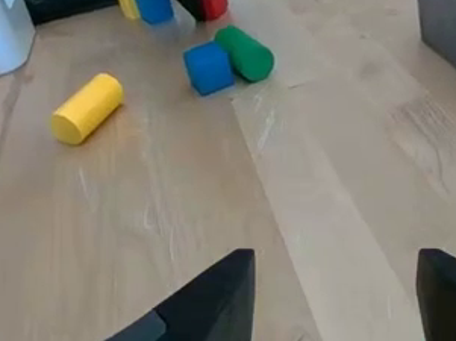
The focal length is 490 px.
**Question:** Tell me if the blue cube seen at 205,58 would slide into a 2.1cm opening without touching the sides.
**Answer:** no

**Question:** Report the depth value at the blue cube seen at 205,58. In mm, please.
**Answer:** Approximately 397mm.

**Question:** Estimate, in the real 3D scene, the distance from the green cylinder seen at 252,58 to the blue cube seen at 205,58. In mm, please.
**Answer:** The distance is about 38mm.

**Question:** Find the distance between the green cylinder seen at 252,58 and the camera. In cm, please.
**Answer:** Somewhere near 40.1cm.

